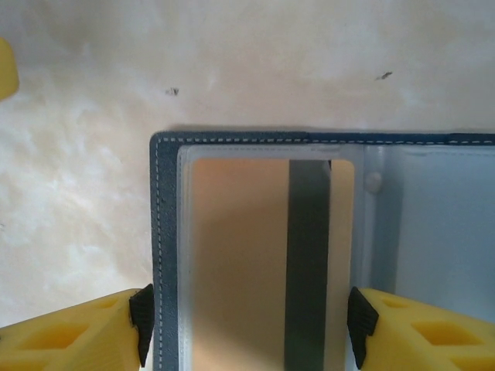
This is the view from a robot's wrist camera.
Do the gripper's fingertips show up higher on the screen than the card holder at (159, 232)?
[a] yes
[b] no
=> b
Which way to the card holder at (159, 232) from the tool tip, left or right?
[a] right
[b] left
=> b
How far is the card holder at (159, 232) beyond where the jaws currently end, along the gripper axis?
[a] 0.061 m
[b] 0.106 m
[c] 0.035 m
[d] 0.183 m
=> c
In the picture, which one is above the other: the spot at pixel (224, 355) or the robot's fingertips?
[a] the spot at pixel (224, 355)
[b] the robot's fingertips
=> b
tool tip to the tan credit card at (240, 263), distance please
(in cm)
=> 1.3 cm.
